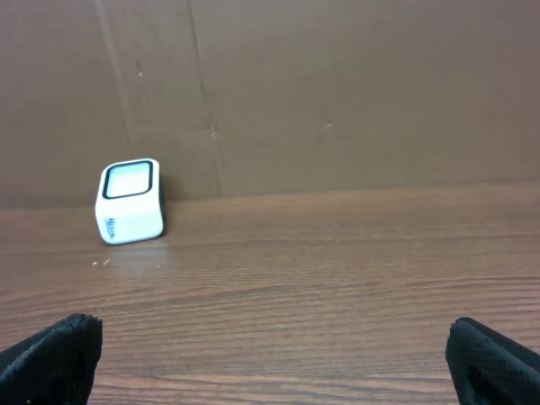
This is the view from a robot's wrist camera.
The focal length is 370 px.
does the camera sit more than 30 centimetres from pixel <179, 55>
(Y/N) Y.
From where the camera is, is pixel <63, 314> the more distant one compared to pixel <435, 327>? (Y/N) Y.
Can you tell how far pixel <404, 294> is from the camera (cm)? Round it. Roughly 37 centimetres.
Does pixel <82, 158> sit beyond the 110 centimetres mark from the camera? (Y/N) N.
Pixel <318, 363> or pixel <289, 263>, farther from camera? Pixel <289, 263>.
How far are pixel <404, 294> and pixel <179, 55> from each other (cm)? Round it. Roughly 46 centimetres.
